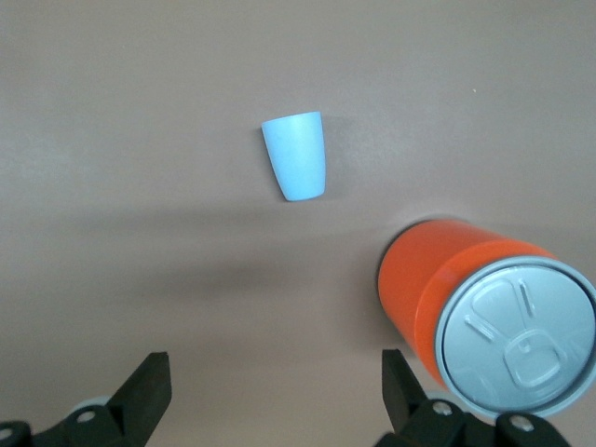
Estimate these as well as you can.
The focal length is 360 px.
How far left or right should I steer the arm to line up with the can? Measure in cm. A rough figure will do. Digits only. Positive means right.
15

camera image wise should i go up or down to be aiming at the cup
up

Project the fingertip-to-can vector onto the approach axis: how long is it? Measure in cm. A rough figure will do. Digits only.
19

How far should the end effector advance along its axis to be level with the cup? Measure in cm. A rough figure will do. Digits only.
29

